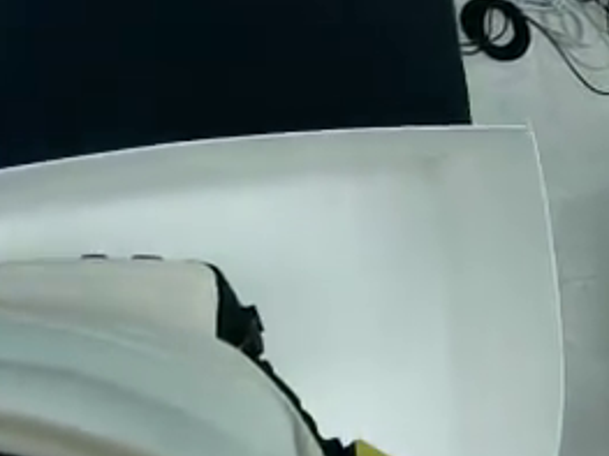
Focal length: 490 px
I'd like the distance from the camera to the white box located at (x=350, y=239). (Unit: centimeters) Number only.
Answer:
36.4
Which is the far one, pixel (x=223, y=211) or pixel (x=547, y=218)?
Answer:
pixel (x=223, y=211)
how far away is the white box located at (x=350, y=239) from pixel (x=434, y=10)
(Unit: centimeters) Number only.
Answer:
21.2
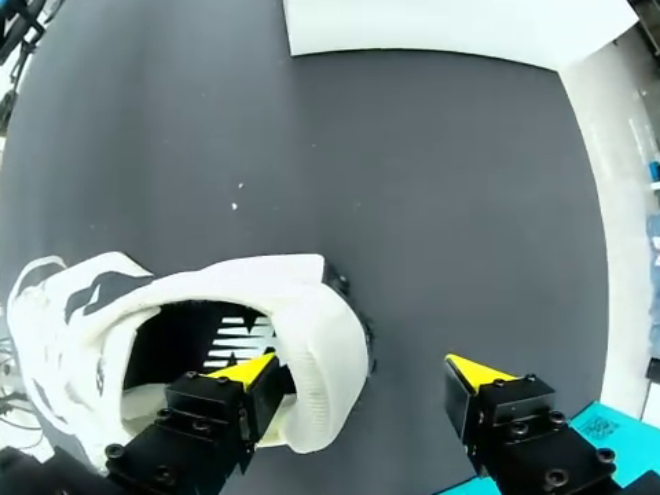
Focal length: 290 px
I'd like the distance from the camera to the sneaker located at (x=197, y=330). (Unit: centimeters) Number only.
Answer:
15.0
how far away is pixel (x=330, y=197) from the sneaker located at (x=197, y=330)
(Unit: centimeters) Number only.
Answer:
12.0
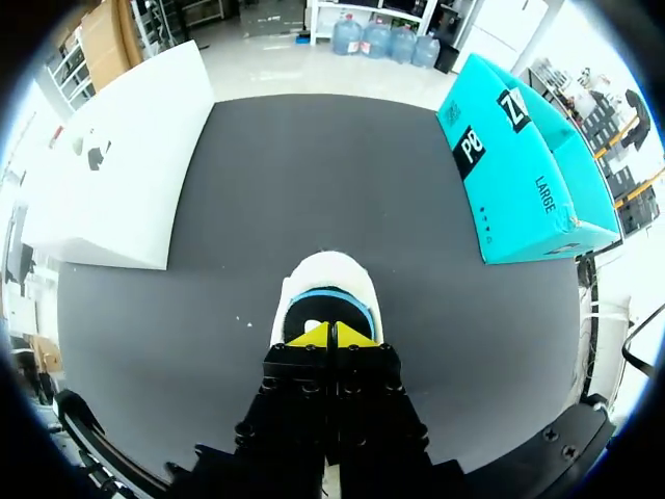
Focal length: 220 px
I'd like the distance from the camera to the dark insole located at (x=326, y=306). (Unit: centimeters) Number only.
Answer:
11.9
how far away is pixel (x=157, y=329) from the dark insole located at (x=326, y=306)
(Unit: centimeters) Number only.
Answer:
23.4
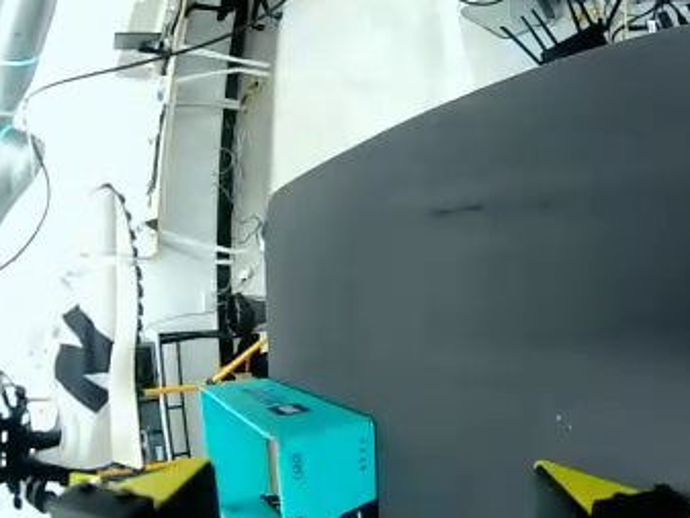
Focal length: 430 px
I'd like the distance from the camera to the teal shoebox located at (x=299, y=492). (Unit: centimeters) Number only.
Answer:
50.7
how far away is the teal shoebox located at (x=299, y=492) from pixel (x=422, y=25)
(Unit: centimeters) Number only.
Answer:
179.5
